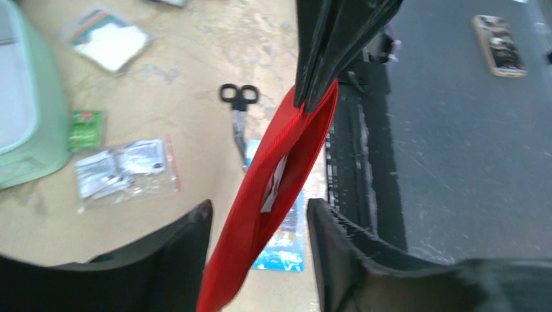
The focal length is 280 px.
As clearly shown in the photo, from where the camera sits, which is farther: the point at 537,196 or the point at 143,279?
the point at 537,196

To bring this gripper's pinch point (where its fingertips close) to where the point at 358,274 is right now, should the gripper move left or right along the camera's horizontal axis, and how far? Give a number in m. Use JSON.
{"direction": "right", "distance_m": 0.030}

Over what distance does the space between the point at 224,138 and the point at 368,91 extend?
25.8 centimetres

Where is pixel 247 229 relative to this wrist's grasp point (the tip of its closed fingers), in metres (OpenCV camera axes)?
(-0.012, 0.017, 0.018)

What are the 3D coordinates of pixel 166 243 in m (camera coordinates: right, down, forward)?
(-0.036, 0.027, 0.089)

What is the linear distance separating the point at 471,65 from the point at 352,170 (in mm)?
356

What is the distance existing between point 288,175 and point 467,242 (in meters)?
0.373

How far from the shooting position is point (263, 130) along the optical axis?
43.1 centimetres

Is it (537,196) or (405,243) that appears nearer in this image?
(405,243)

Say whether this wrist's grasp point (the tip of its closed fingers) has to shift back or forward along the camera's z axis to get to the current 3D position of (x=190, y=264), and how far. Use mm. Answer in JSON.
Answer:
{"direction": "back", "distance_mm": 37}

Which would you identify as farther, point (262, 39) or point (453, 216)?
point (262, 39)

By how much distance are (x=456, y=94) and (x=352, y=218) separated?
0.324m

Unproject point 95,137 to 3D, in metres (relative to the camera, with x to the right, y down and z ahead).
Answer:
(-0.242, -0.028, 0.363)

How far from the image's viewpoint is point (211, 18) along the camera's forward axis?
1.603 feet

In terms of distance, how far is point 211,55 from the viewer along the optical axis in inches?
18.19

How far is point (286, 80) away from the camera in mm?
471

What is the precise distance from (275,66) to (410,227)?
0.334 metres

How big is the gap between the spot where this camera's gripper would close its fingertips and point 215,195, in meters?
0.251

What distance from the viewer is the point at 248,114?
43.6cm

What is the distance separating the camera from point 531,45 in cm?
59.7

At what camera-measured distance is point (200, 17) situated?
485 mm

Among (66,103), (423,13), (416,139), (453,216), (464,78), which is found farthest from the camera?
(423,13)

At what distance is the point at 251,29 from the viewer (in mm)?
496

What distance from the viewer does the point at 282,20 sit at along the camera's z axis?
1.692ft

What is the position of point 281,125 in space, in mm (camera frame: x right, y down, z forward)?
(1, -20, 169)

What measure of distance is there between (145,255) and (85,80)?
0.437 m

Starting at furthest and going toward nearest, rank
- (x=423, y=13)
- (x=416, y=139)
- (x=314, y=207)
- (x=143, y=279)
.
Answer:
(x=423, y=13) > (x=416, y=139) > (x=314, y=207) > (x=143, y=279)
